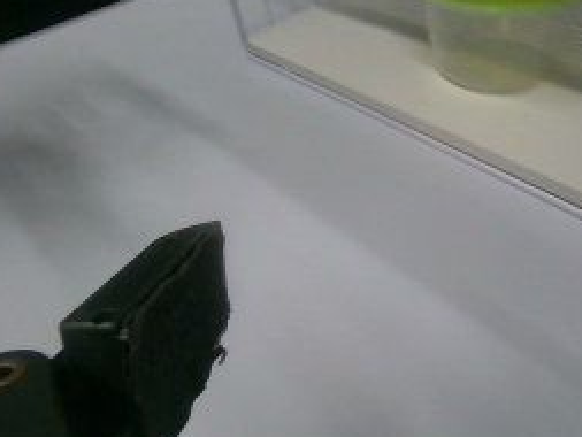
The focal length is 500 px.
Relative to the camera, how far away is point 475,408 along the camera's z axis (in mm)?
177

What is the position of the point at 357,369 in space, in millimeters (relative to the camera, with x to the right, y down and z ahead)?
(27, 61, 199)

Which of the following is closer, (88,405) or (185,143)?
(88,405)

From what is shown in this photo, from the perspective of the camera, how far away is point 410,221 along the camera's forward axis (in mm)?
251

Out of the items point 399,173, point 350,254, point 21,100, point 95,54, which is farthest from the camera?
point 95,54

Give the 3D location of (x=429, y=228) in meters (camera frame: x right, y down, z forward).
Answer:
(0.070, 0.005, 0.245)

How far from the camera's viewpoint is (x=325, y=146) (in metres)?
0.31

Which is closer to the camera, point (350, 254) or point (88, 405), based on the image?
point (88, 405)

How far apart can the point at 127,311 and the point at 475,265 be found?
0.634 ft

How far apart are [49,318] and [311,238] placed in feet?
0.42

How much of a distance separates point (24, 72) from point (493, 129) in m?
0.40

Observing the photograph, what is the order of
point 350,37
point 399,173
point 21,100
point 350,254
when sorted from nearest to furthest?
point 350,254
point 399,173
point 350,37
point 21,100

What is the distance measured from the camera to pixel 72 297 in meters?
0.26

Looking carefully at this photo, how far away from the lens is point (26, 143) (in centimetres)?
37.7

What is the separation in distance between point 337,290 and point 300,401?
5.4 cm

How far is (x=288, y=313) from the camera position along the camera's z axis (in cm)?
22.6

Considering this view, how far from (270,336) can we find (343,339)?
3.2 centimetres

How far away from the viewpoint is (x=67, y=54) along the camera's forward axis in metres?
0.48

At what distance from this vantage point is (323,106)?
0.34 meters

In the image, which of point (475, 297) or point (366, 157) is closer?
point (475, 297)

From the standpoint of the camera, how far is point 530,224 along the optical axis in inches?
9.16

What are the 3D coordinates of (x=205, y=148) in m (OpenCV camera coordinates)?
(-0.053, -0.045, 0.333)

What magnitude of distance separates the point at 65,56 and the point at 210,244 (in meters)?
0.46
